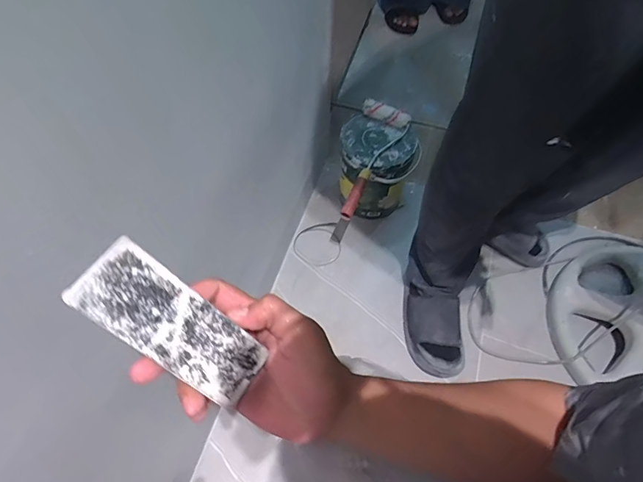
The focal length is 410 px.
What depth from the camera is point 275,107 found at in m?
0.784

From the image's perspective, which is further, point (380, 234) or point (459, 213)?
point (380, 234)

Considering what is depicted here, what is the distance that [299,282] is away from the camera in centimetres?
98.8

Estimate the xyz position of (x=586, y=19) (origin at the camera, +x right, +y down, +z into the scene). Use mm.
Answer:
(241, -201, 369)

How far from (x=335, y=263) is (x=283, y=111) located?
14.92 inches

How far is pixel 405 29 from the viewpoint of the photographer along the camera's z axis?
1562mm

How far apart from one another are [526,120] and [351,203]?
42.1cm

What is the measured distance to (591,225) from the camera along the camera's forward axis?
109.7 cm

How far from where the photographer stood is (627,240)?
101.0cm

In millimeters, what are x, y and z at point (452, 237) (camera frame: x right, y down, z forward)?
(223, -6, 697)

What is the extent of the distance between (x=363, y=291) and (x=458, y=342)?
235mm

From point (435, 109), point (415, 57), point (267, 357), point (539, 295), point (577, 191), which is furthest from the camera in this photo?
point (415, 57)

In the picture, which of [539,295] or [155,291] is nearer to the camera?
[155,291]

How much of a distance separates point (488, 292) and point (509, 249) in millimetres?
123

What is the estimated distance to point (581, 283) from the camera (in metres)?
0.945

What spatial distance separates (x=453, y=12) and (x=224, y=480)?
67.56 inches

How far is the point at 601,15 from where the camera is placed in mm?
351

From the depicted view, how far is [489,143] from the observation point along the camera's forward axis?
0.496 meters

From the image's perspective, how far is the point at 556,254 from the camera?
3.274 ft

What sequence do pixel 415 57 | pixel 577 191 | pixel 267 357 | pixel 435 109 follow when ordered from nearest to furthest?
pixel 267 357 < pixel 577 191 < pixel 435 109 < pixel 415 57

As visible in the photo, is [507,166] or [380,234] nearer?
[507,166]

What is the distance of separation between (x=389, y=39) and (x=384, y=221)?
0.734 m

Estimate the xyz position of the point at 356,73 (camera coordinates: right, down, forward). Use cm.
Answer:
(12.0, -57.7, 141.6)
